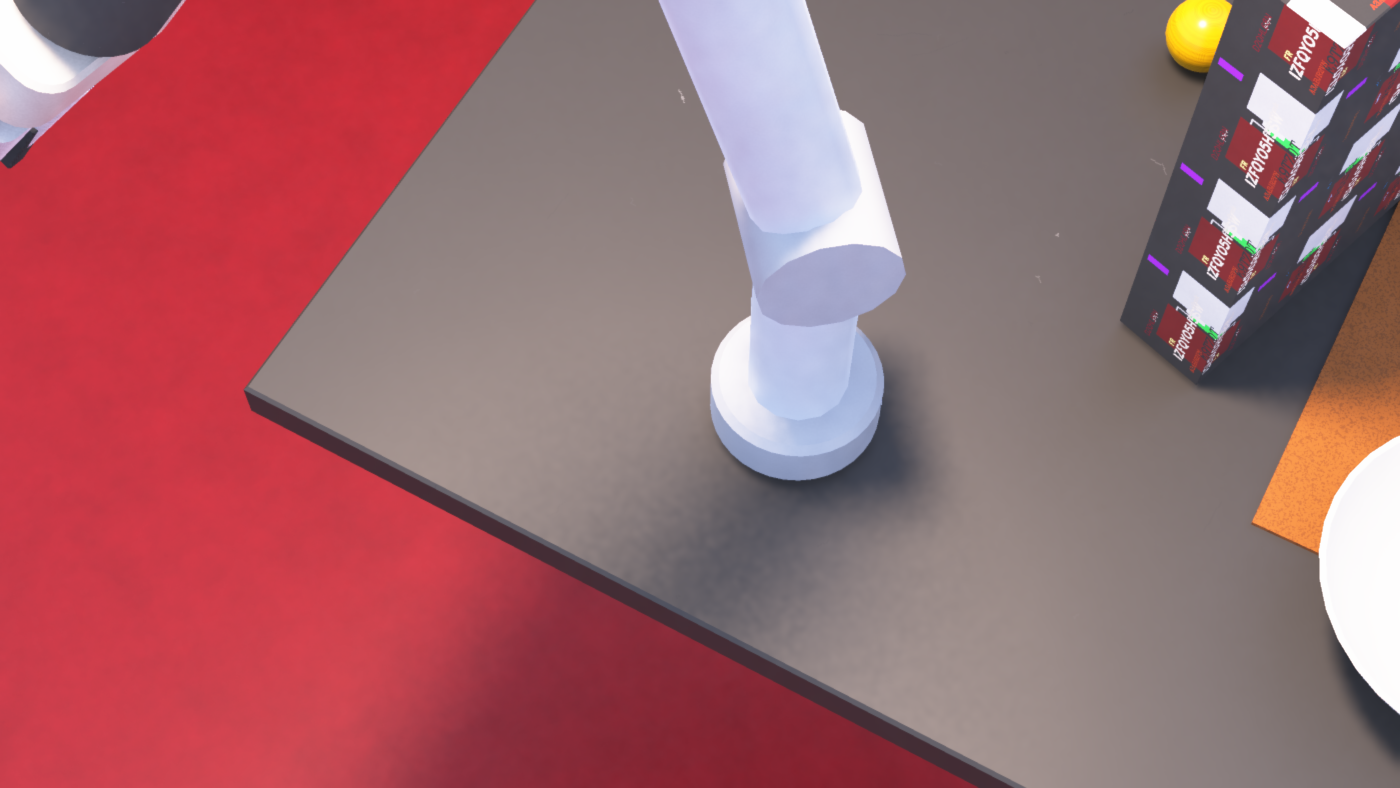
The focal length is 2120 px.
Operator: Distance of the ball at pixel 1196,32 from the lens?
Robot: 46.4 inches
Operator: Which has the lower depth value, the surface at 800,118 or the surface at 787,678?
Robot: the surface at 800,118
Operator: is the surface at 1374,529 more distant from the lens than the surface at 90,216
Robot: no
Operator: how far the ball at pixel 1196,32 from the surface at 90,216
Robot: 50.6 inches
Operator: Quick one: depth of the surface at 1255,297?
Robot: 42.0 inches
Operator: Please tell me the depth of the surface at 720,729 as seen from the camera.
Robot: 73.3 inches
